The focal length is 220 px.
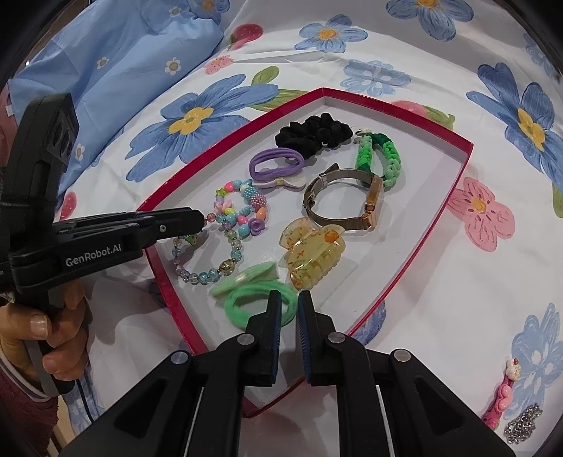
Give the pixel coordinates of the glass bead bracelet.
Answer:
[207,256]

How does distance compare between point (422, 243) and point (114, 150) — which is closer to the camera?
point (422, 243)

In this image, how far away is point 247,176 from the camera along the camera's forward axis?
0.672ft

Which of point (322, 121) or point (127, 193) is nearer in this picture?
point (322, 121)

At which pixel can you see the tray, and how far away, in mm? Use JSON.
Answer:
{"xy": [410, 199], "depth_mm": 154}

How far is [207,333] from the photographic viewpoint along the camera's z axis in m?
0.13

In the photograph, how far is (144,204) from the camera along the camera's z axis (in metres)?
0.19

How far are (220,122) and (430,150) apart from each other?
0.27 metres

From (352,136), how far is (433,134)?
0.09 meters

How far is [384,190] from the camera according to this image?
6.45 inches

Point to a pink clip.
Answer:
[499,397]

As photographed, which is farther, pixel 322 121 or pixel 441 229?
pixel 322 121

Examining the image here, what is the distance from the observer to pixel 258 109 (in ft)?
0.85

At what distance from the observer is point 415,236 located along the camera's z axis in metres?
0.14

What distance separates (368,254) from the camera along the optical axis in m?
0.14

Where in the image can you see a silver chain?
[520, 423]

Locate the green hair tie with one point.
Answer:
[257, 302]

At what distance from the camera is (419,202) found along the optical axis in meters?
0.15

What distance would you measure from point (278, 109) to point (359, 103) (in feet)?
0.34

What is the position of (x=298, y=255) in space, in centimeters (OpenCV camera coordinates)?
(0.7, 0.8, 12.6)

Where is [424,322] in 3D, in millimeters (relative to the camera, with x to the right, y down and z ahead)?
(87, 51, 109)

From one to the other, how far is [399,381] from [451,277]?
0.342 feet
